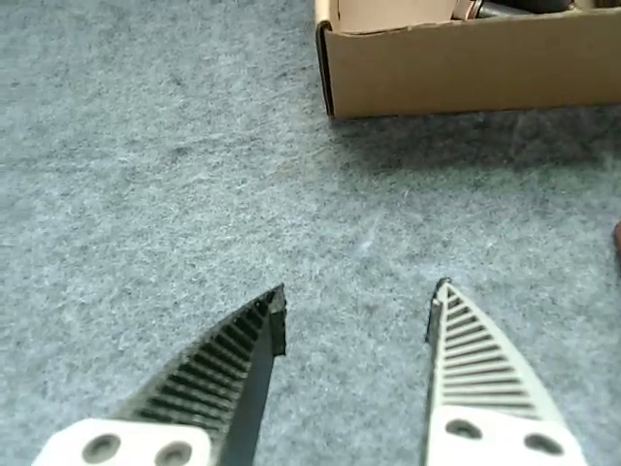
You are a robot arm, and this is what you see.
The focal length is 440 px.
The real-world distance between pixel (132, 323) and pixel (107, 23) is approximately 6 inches.
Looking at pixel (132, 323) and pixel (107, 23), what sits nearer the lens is pixel (132, 323).
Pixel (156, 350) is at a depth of 6 inches.
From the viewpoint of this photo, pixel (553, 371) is 6 inches away.
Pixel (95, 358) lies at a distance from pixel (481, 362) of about 5 inches.
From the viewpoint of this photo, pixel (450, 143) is 7 inches away.
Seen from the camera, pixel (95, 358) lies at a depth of 6 inches.
